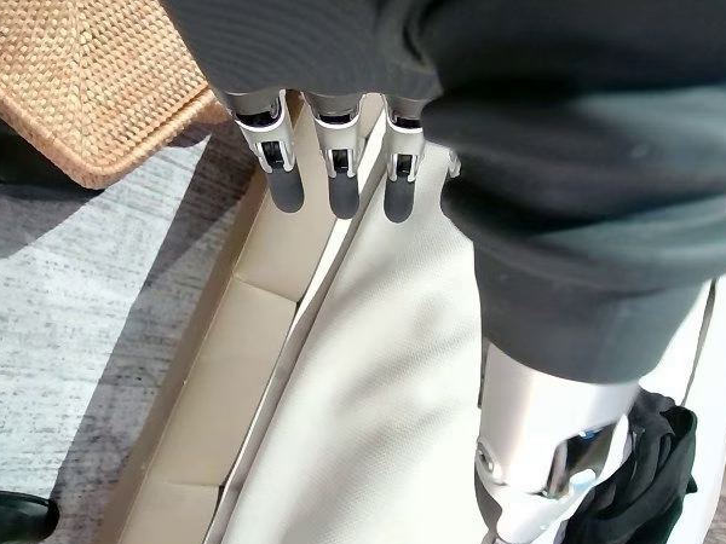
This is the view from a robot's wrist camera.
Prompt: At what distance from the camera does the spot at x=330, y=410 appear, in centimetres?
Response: 37.1

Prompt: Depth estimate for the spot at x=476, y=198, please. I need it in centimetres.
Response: 6.6

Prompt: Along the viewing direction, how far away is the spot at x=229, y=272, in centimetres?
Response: 41.9

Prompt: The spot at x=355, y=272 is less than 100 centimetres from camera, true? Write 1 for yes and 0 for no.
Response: 1

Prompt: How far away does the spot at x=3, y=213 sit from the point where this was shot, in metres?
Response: 0.455

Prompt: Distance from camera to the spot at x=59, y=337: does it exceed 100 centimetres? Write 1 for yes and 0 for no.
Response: 0

